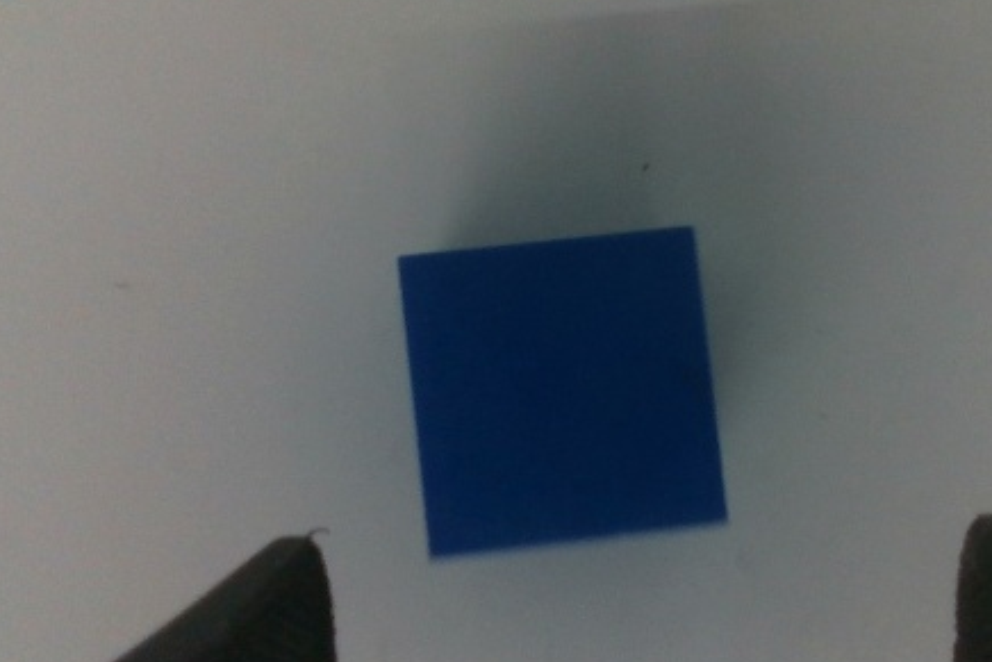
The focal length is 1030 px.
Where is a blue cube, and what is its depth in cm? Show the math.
Position in the image: (556, 326)
Edges: (546, 243), (578, 537)
Size in pixels = sqrt((578 - 546)^2 + (537 - 243)^2) = 296 px
Actual size ≈ 5.0 cm
Distance = focal length * actual size / size in pixels = 1030 * 5.0 / 296 = 17.4 cm
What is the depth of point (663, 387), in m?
0.175
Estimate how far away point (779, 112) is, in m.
0.227
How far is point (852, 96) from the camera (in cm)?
22.8
